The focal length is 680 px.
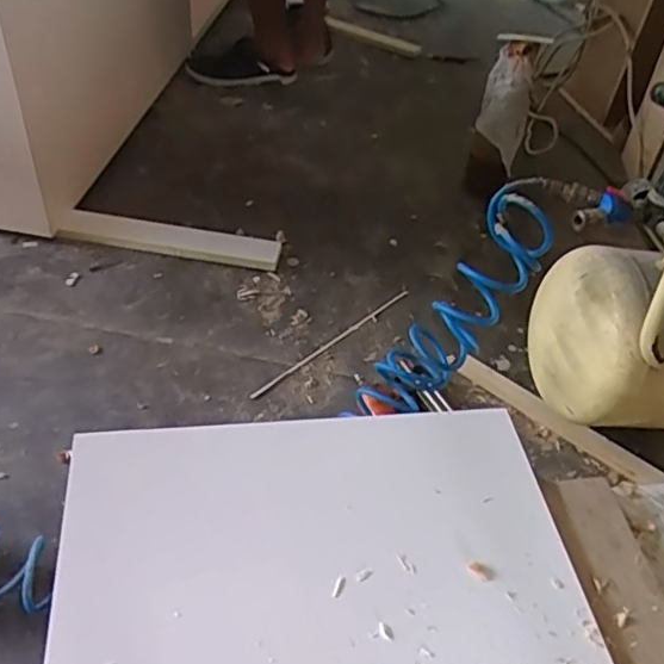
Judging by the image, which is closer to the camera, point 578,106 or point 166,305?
point 166,305

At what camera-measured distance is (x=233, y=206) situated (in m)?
1.185

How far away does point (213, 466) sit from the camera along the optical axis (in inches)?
22.28

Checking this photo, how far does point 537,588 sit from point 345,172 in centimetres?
93.2

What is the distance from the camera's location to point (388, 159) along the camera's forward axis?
4.396 ft

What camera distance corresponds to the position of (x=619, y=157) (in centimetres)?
148.5

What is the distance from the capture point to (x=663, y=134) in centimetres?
126.1

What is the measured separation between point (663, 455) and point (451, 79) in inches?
36.55

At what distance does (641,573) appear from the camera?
0.552 meters

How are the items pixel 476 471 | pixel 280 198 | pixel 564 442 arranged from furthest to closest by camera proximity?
pixel 280 198
pixel 564 442
pixel 476 471

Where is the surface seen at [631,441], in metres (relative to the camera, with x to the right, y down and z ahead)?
(0.410, 0.150, 0.926)

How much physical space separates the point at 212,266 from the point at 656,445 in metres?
0.708

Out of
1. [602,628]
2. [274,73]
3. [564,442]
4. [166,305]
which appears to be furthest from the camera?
[274,73]

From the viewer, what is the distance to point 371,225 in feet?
3.941

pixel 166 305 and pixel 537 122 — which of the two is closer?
pixel 166 305

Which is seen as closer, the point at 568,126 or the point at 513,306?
the point at 513,306

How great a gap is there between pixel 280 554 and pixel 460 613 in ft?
0.466

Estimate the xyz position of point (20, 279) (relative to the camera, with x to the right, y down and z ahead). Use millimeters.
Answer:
(-482, -81, 1055)

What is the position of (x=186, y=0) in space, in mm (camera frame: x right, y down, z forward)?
(-264, -601, 1224)

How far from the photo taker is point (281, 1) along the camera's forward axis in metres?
1.287

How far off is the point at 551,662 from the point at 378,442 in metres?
0.213

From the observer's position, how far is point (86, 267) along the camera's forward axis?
1073mm

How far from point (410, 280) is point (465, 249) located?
13.3 cm
